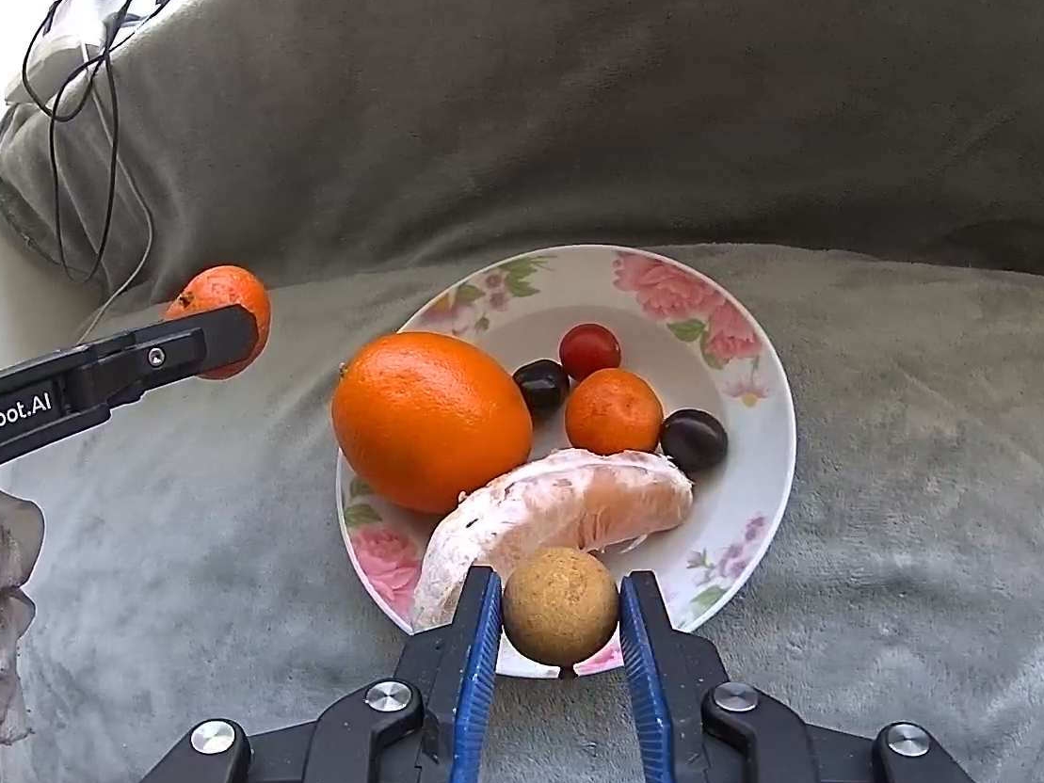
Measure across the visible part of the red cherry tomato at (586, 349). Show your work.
Physical span ≈ 2.5 cm
Edge pixels: (559, 359), (616, 339)
Span in pixels = √((616 - 559)² + (359 - 339)²) = 60 px
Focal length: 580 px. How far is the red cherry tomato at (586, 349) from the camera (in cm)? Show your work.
Distance from the camera = focal length × physical span / span in pixels = 580 × 2.5 / 60 = 24.2 cm
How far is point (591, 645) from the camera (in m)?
0.111
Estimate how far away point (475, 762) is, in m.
0.075
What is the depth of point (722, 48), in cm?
18.8
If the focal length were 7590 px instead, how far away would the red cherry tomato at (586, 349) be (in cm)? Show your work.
Distance from the camera = focal length × physical span / span in pixels = 7590 × 2.5 / 60 = 316.2 cm
